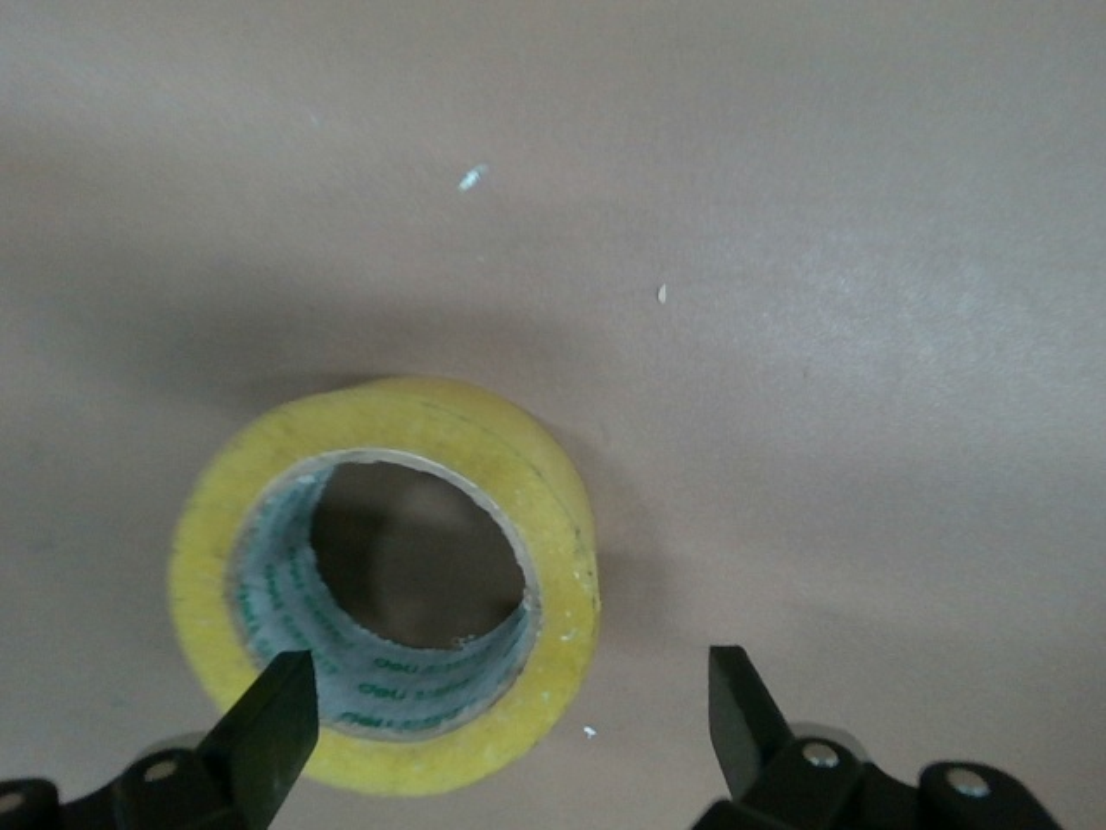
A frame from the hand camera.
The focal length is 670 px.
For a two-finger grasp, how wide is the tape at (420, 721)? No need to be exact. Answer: That'd be about 4 inches.
